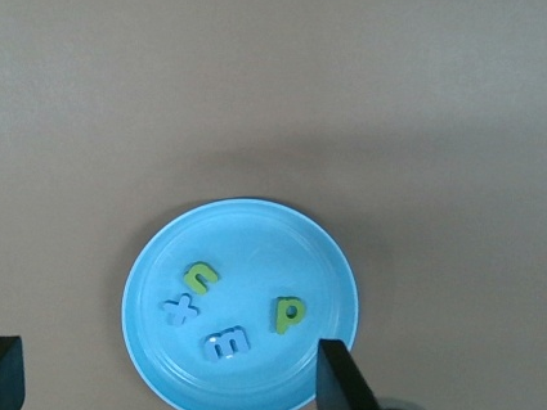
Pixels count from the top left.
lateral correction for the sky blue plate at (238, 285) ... right
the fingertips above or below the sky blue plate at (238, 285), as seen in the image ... below
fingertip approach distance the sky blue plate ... 0.270 metres
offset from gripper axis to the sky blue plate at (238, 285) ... right: 0.043 metres, down: 0.056 metres
